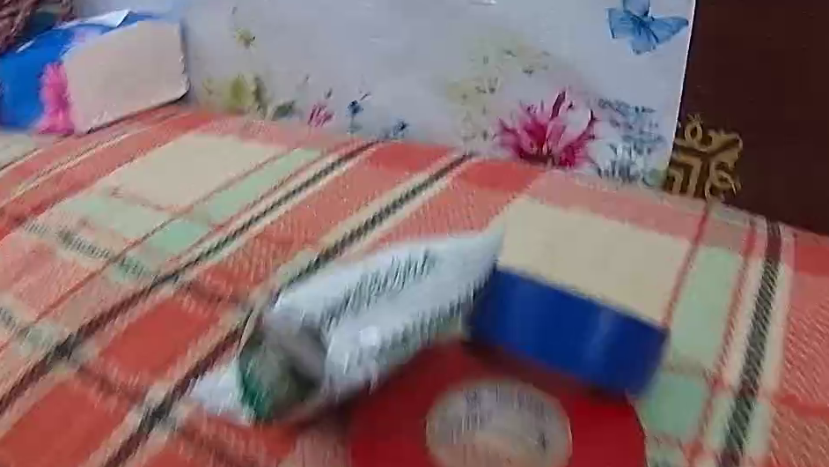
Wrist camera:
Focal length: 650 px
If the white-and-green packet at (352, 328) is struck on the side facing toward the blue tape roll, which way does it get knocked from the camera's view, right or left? Left.
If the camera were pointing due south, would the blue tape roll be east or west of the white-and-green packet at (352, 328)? West.
